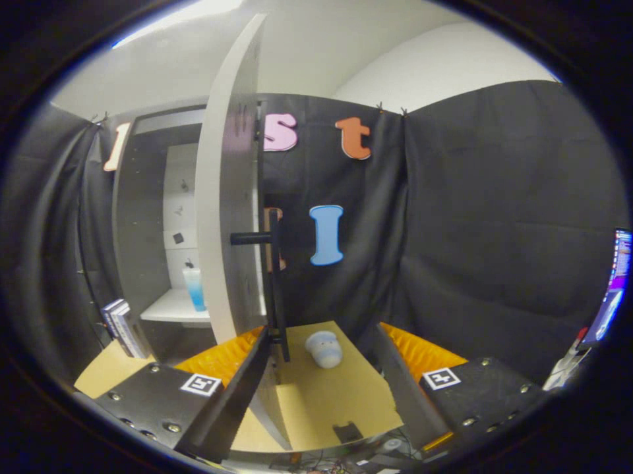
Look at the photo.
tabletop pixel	(322, 401)
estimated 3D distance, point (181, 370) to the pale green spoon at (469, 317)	not found
